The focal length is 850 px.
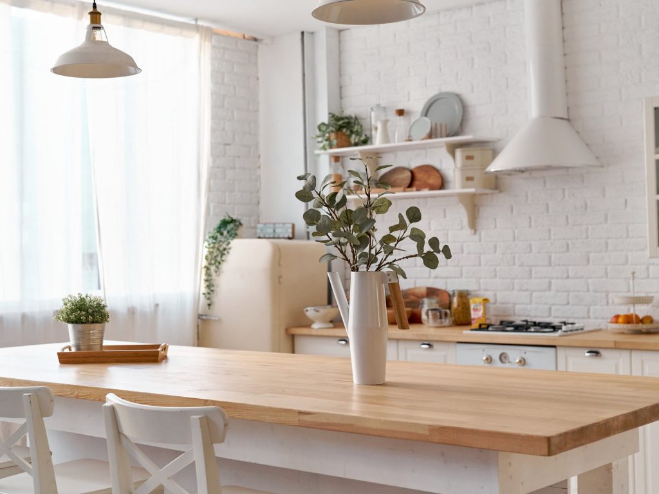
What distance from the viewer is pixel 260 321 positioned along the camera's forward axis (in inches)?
216

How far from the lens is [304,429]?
2.20 m

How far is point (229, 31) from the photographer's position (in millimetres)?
6191

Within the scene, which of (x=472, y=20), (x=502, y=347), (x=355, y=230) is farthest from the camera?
(x=472, y=20)

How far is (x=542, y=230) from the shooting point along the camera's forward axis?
5.18 metres

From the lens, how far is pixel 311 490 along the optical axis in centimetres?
257

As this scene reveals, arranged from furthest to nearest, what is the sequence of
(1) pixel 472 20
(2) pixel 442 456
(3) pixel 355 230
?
(1) pixel 472 20
(3) pixel 355 230
(2) pixel 442 456

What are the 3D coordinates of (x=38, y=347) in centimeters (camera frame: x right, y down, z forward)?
(-135, 46, 392)

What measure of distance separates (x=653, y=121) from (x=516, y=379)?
2.69m

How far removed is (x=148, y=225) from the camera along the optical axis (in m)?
5.50

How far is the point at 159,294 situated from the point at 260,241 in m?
0.76

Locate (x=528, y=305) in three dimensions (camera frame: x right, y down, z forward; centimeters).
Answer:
(123, 36, 525)

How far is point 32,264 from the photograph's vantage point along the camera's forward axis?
4.87m

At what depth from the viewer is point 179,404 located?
7.69 feet

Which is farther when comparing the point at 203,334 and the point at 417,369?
the point at 203,334

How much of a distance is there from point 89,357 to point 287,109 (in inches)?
135

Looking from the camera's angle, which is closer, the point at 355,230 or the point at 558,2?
the point at 355,230

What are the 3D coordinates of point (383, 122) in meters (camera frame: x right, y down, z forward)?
(0.36, -0.84, 5.67)

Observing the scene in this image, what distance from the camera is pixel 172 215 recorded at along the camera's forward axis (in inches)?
223

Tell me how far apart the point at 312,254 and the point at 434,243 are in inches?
134

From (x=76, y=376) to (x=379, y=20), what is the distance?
1.56m

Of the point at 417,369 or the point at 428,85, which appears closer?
the point at 417,369

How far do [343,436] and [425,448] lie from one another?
0.78 feet
